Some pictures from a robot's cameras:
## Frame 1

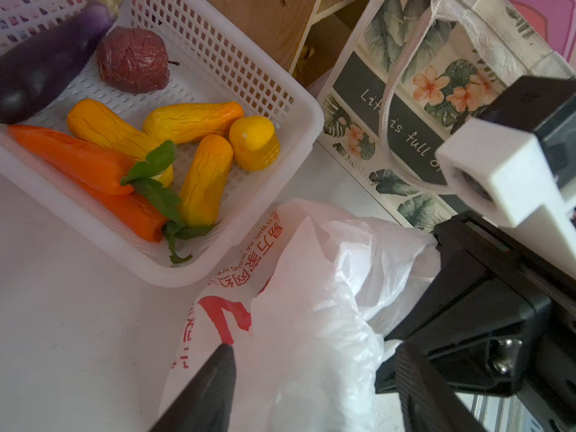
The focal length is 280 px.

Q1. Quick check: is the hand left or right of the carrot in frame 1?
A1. right

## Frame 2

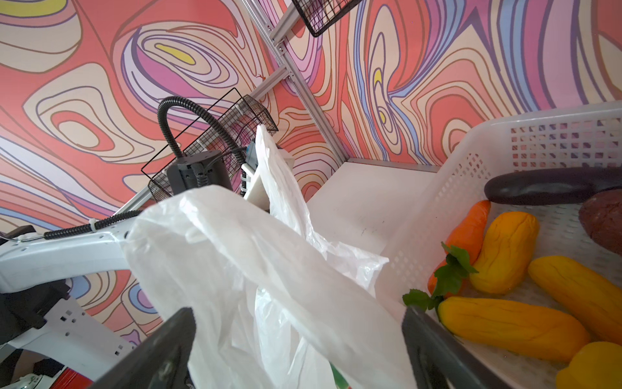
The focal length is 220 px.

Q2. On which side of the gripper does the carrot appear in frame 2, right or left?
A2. right

